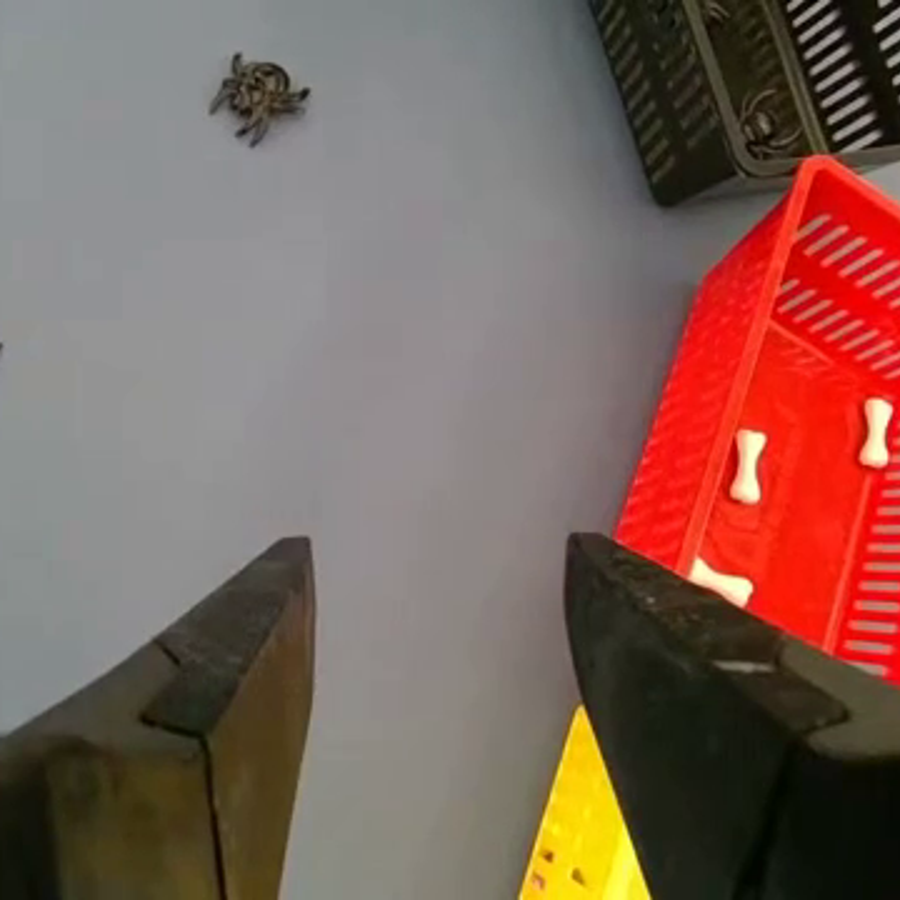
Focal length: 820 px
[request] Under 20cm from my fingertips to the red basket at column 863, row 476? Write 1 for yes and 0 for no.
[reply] 0
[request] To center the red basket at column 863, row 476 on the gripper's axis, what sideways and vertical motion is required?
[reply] right 16.7cm, down 5.5cm
